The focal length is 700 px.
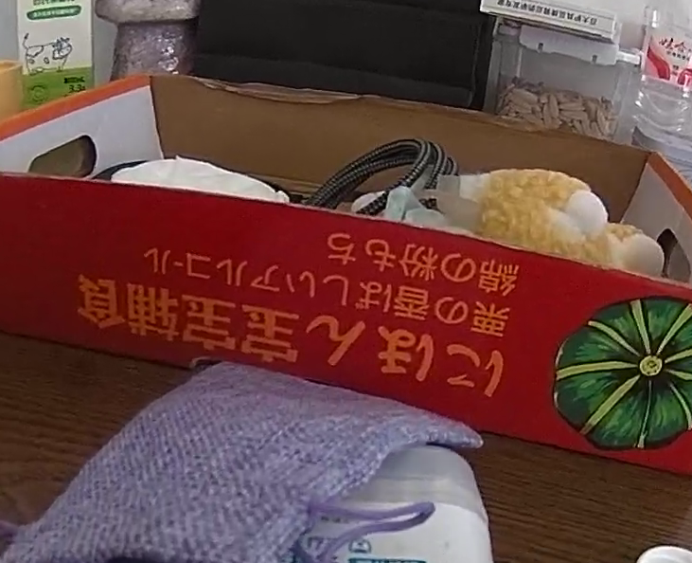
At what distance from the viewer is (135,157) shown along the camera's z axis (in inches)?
17.03

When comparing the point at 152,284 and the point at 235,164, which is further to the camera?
the point at 235,164

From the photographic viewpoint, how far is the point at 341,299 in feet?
0.742

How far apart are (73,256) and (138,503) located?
0.493 feet

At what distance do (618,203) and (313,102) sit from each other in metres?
0.196

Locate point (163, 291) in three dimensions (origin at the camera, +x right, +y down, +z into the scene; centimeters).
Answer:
(-6.3, 0.2, 23.9)

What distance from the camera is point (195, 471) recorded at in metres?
0.122

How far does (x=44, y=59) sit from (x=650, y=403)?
60.5 cm

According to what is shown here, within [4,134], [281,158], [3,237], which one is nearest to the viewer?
[3,237]

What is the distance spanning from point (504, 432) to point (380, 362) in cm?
5.0

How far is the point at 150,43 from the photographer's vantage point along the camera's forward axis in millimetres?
642

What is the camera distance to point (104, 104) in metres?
0.394

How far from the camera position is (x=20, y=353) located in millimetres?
255

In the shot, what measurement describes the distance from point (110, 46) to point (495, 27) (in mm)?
413

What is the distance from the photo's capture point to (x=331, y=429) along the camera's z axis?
13.5cm

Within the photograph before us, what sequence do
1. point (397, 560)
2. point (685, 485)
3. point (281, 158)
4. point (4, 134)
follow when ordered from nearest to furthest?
1. point (397, 560)
2. point (685, 485)
3. point (4, 134)
4. point (281, 158)

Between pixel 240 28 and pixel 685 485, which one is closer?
pixel 685 485

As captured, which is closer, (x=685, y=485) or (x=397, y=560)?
(x=397, y=560)

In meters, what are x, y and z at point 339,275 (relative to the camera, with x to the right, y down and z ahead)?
(-0.002, -0.002, 0.223)

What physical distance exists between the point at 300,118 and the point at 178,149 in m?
0.088

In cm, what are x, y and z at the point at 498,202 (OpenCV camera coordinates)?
(5.8, -3.1, 26.5)

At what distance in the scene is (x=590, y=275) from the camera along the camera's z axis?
0.668 feet

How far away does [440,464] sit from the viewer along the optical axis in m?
0.139
